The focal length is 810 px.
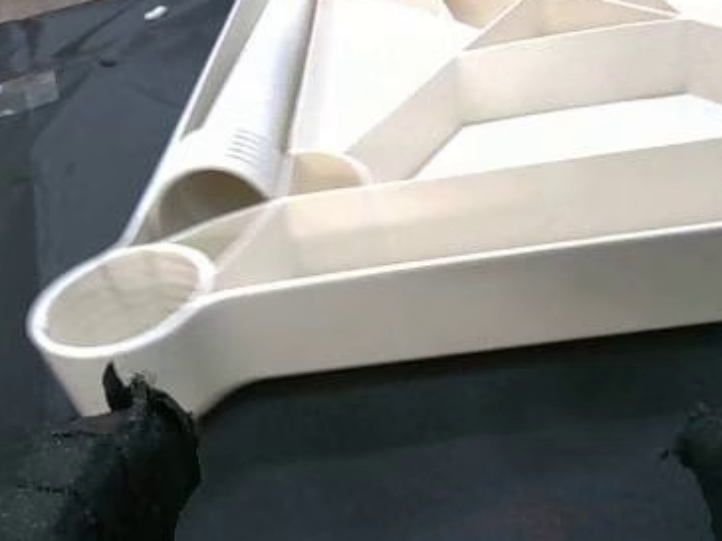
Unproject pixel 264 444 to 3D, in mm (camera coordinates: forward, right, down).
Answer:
(231, -27, 50)

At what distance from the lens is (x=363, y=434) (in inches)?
8.90

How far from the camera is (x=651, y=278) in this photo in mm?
223

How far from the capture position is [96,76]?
545 mm

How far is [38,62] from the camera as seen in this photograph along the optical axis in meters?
0.60

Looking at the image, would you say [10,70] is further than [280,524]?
Yes

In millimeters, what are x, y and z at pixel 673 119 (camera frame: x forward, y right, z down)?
(320, 124, -60)

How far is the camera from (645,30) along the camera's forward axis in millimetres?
329

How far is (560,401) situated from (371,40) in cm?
31.1

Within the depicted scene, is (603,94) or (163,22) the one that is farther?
(163,22)

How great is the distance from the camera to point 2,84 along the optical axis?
56.5 centimetres

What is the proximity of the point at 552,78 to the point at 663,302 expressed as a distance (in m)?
0.14

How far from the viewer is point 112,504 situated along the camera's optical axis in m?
0.08

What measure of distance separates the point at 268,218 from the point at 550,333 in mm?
93

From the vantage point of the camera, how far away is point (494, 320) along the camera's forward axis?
0.23 m

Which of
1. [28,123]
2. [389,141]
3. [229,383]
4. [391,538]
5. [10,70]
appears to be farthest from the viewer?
[10,70]

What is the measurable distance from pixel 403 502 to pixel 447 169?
158 millimetres

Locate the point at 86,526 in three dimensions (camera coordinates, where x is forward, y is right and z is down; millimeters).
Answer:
(72, -25, 23)

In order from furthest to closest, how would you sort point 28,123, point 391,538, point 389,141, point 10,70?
point 10,70 → point 28,123 → point 389,141 → point 391,538

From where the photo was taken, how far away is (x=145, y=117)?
465 millimetres

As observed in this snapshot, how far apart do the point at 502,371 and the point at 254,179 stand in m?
0.10

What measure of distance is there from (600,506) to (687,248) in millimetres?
74
